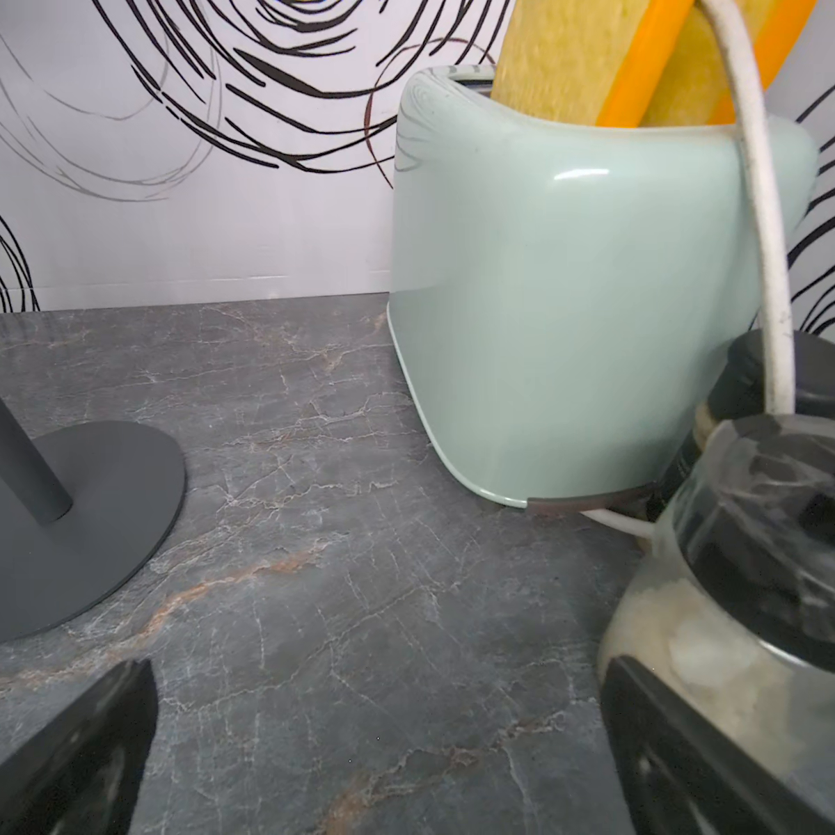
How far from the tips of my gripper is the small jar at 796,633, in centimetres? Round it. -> 10 centimetres
